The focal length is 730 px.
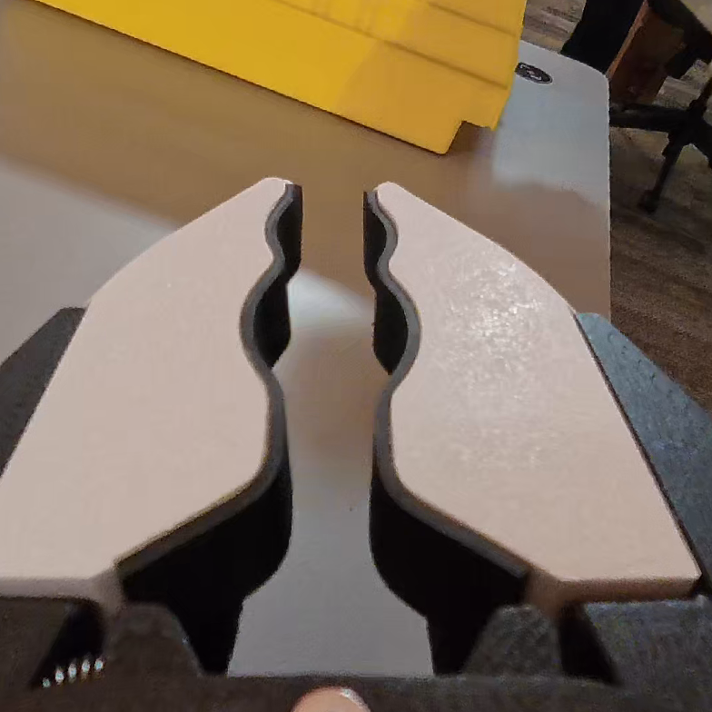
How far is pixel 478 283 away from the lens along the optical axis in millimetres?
99

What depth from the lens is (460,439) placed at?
0.079 m

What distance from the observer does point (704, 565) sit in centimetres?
6.9

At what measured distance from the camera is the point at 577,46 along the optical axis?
1938 millimetres

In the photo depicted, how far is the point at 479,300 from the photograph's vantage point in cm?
9.6

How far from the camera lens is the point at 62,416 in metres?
0.081

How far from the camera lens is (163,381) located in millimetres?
85
